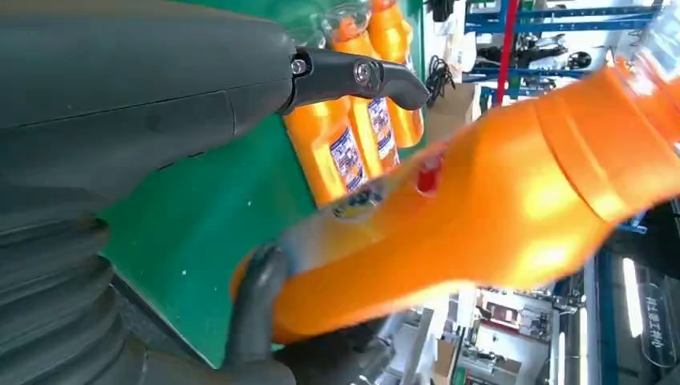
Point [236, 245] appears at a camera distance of 358 millimeters.
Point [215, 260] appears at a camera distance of 334 millimeters.
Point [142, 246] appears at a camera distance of 264 millimeters.
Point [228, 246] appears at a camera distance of 348 millimeters.
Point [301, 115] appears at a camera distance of 373 millimeters.
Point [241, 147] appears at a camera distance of 345 millimeters.
